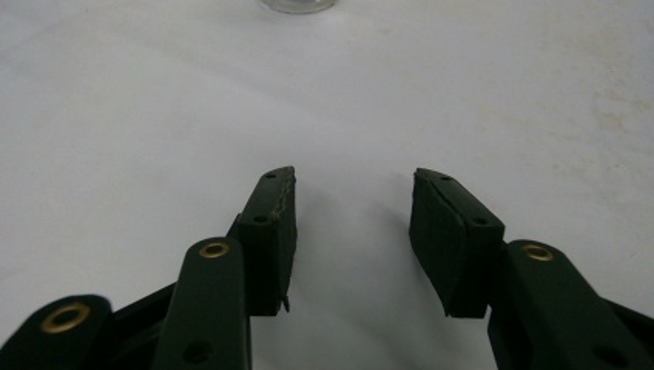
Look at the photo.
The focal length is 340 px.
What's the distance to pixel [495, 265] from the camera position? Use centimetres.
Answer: Somewhere near 6.8 centimetres.
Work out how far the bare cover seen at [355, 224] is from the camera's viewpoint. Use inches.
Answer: Maybe 4.5 inches.
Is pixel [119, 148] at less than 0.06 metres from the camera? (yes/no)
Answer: no
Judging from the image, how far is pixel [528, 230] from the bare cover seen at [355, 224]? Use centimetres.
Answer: They're about 5.8 centimetres apart.
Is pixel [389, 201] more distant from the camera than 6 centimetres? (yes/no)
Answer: yes
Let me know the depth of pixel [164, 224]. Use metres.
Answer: Around 0.113 metres.
